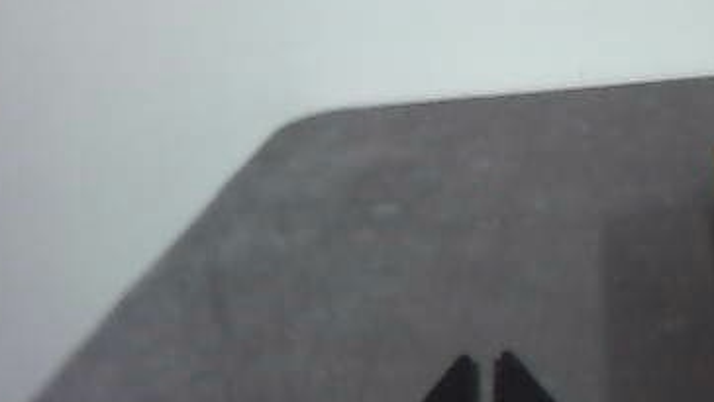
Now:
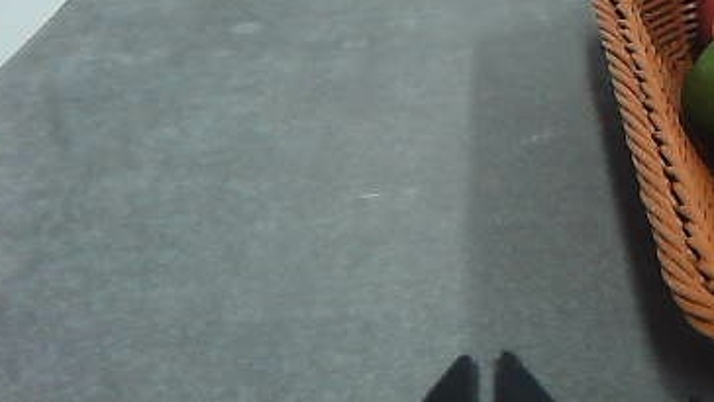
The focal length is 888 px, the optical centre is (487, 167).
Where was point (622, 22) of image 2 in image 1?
out of view
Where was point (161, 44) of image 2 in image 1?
[310, 225]
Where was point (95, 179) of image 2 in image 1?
[253, 361]
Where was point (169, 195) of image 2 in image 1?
[320, 378]
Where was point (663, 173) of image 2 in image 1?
out of view
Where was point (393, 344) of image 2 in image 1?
out of view
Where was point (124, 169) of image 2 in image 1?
[279, 351]
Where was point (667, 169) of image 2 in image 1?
out of view
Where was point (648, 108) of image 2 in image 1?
out of view
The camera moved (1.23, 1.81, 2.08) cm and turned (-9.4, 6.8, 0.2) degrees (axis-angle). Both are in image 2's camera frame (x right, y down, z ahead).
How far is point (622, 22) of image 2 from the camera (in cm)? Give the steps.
Match in image 1: out of view, so can't triangulate
Estimated depth ≈ 35.2 cm
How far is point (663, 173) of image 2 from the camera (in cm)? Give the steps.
Match in image 1: out of view, so can't triangulate
Estimated depth ≈ 26.1 cm
